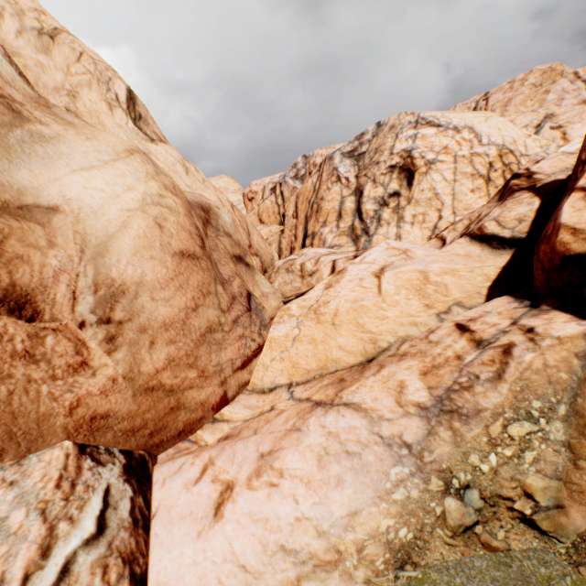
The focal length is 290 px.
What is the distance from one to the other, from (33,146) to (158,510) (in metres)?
7.46

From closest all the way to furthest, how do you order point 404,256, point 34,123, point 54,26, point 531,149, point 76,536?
point 76,536
point 34,123
point 404,256
point 54,26
point 531,149

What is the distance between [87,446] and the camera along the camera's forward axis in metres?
5.46

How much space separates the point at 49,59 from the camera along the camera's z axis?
37.2ft

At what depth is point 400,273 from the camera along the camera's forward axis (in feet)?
31.2

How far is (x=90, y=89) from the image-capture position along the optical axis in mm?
11891

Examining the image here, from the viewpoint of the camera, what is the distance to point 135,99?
14.0 m

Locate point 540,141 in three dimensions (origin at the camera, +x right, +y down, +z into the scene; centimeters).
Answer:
(1568, -959, 1855)

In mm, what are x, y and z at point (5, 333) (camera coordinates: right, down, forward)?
(-4393, 624, 4484)

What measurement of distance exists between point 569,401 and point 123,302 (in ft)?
26.7

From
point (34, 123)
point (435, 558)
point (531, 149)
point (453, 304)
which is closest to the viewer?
point (435, 558)

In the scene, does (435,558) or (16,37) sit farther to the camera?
(16,37)

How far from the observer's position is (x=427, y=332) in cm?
760

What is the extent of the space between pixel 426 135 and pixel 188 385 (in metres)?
22.0

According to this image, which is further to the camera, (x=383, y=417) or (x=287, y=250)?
(x=287, y=250)

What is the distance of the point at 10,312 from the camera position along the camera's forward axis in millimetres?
4559

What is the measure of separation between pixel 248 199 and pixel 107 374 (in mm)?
45525

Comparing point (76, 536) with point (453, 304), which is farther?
point (453, 304)

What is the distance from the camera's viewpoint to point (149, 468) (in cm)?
637

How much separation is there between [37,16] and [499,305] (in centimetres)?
1920

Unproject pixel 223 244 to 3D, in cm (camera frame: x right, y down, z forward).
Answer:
(-239, -169, 1013)

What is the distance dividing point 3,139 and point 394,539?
9.96 meters

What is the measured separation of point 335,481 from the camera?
542cm
